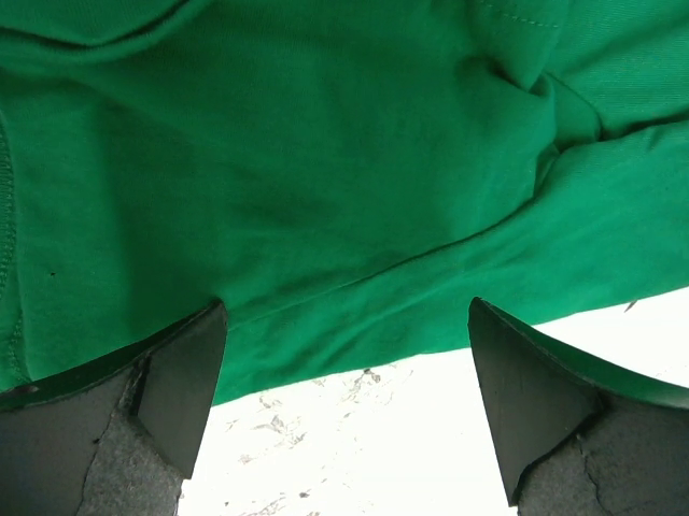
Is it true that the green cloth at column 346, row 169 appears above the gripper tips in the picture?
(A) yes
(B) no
A
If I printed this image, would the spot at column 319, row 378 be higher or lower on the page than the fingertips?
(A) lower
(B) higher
A
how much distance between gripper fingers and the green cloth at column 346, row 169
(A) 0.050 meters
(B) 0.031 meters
A
